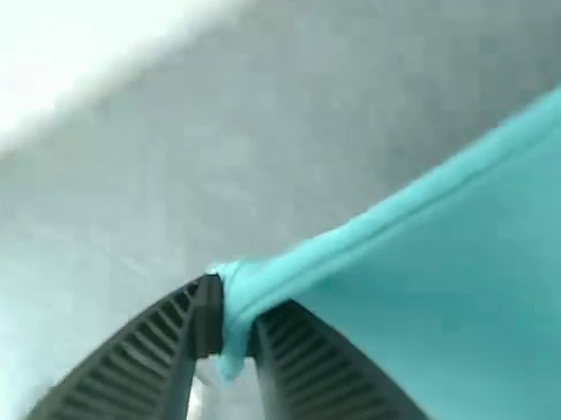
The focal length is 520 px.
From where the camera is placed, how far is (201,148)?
35.6 centimetres

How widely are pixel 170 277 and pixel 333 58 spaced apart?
0.180 m

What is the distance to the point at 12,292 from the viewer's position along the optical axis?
38.7 centimetres

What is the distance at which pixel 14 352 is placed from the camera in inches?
14.78

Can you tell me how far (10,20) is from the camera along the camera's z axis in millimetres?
402

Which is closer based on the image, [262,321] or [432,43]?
[262,321]

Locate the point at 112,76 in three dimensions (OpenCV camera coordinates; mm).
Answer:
(-127, -101, 387)

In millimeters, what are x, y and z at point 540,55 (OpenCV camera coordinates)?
(148, -88, 309)

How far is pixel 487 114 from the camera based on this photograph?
1.022 ft

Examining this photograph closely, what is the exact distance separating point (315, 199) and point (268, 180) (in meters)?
0.034

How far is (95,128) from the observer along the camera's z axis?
0.384m

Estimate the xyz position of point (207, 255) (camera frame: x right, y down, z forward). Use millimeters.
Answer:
(-49, 31, 348)

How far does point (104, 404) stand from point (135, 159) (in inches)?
11.81

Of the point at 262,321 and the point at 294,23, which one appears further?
the point at 294,23

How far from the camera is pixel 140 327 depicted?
109mm

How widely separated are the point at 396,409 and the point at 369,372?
0.010 metres

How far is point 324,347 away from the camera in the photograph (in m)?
0.106

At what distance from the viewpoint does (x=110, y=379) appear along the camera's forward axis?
93 mm

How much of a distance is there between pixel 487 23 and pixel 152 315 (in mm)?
287

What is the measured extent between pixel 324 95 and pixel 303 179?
56 millimetres

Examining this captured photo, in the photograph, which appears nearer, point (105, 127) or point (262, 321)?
point (262, 321)
